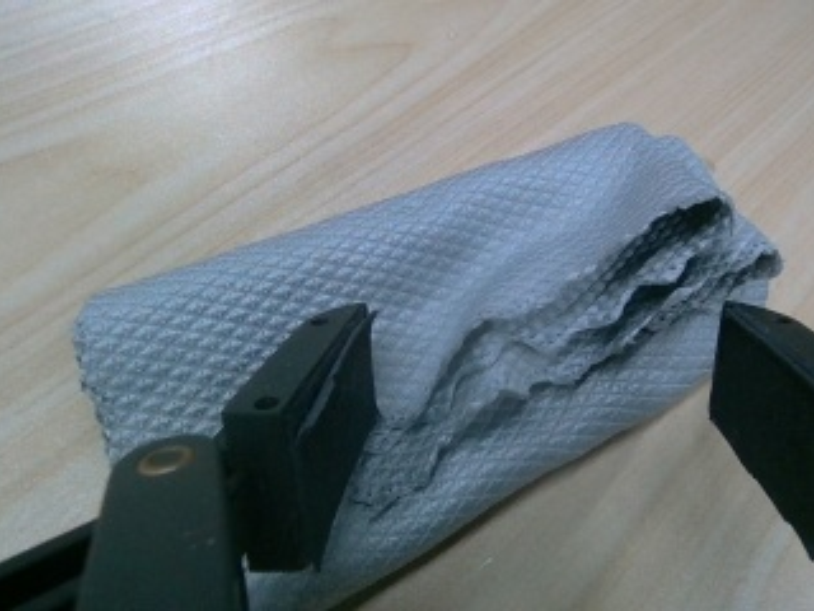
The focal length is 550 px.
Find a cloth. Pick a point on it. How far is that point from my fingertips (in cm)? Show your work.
Where the fingertips would meet: at (538, 342), depth ~ 11.4 cm
Cloth: at (487, 278), depth ~ 11.6 cm
Forward = object depth - fingertip depth = 11.6 - 11.4 = 0.2 cm
Right of the fingertips ~ -1.0 cm
Down from the fingertips ~ -1.3 cm
Total distance = sqrt(forward**2 + right**2 + down**2) = sqrt(0.2**2 + (-1.0)**2 + (-1.3)**2) = 1.7 cm
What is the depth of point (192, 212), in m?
0.127
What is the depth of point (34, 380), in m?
0.106
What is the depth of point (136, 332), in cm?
9.7
